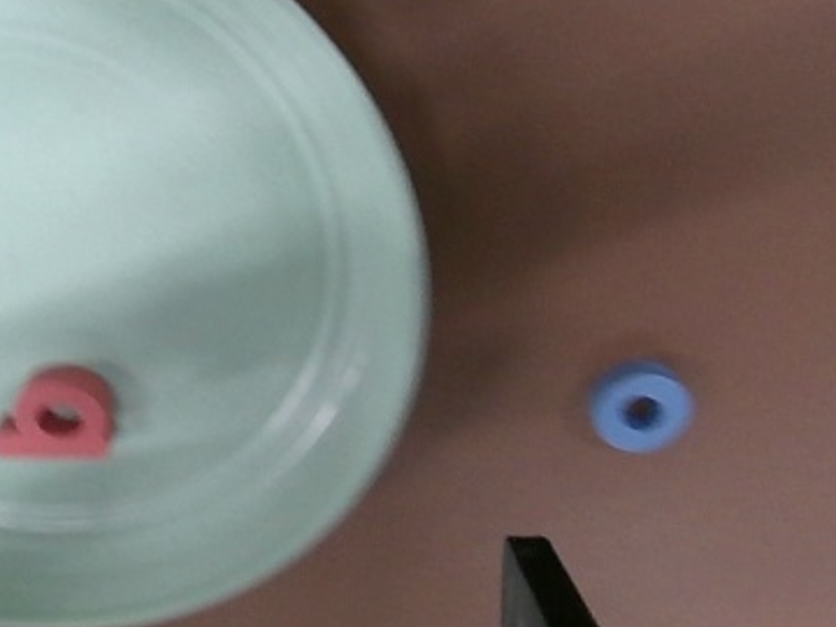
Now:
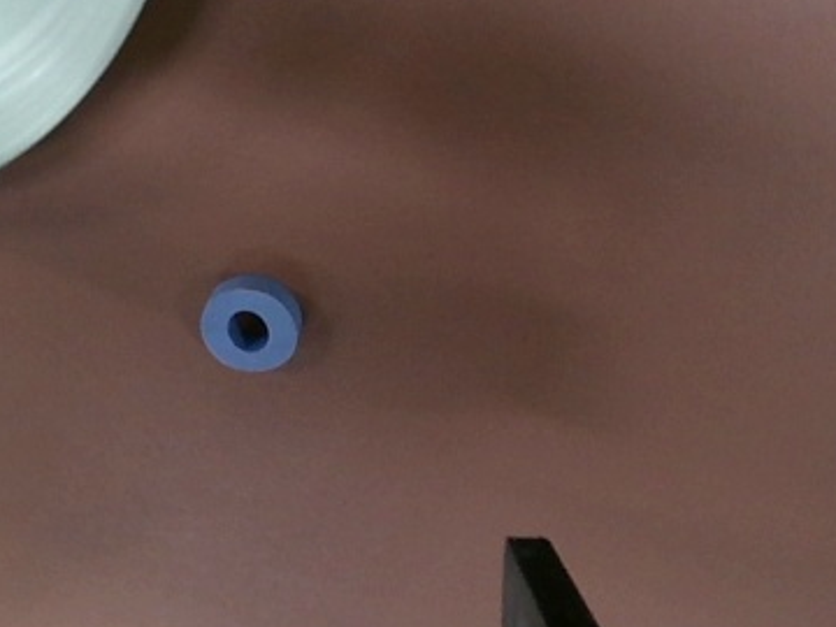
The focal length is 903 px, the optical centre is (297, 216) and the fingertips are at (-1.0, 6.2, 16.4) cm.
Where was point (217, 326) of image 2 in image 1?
[615, 426]
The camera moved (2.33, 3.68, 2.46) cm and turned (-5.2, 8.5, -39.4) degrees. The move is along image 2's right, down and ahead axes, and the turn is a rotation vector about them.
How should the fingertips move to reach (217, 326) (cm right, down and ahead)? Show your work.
Same point in image 1: (615, 426)
Lens distortion: small
With the camera's turn undone = (615, 426) rotated by (5.2, -8.5, 39.4) degrees = (309, 445)
Disparity in y = 445 - 326 = 119 px
Pixels from centre = 445 - 216 = 229 px
Depth = (focal length * move down - pixels from centre * move ahead) / disparity = (903 * 3.68 - 229 * 2.46) / 119 = (3323.04 - 563.34) / 119 = 2759.7 / 119 = 23.2 cm
Right of the camera = (x - centre x) * depth / focal length = (217 - 297) * 23.2 / 903 = -2.1 cm
Down from the camera = (y - centre y) * depth / focal length = (326 - 216) * 23.2 / 903 = 2.8 cm
From the fingertips = (right, down, depth) - fingertips = (-2.1, 2.8, 23.2) - (-1.0, 6.2, 16.4) = (-1.1, -3.4, 6.8) cm
Is that point where the fingertips would close? no
